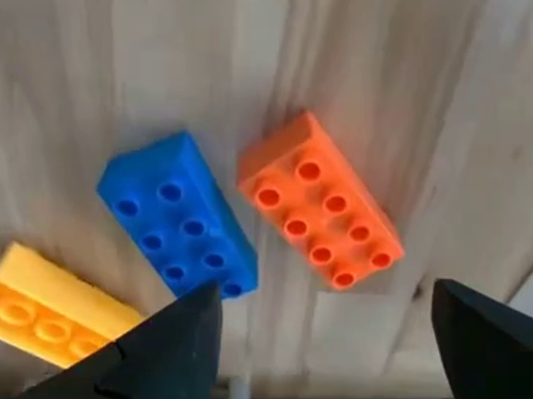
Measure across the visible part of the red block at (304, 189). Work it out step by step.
True size ≈ 6.6 cm
Opposite edges: (267, 137), (366, 276)
Size in pixels = √((366 - 267)² + (276 - 137)²) = 171 px
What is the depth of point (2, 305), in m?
0.18
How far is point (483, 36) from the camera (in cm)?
15.2
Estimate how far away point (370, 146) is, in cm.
17.4
